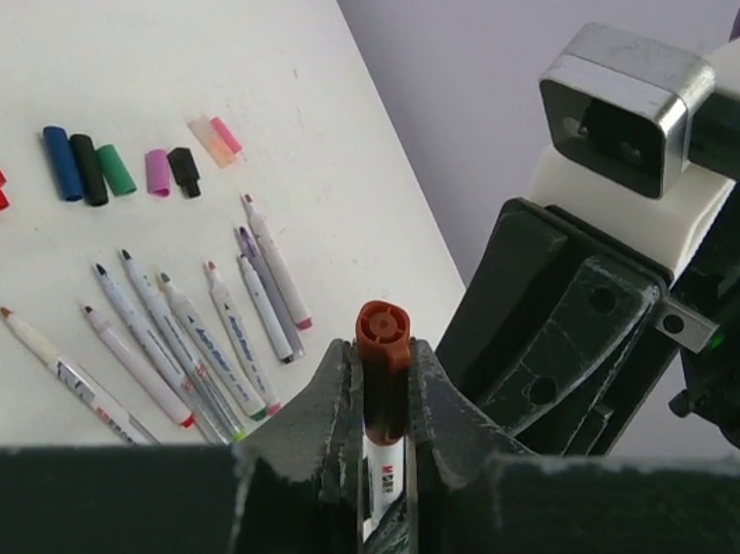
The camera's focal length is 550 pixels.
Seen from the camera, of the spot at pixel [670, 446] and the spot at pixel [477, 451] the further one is the spot at pixel [670, 446].
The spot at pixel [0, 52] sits 31.3 cm from the camera.
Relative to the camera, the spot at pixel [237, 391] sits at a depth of 34.8 cm.
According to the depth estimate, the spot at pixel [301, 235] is 46.6 cm from the camera.
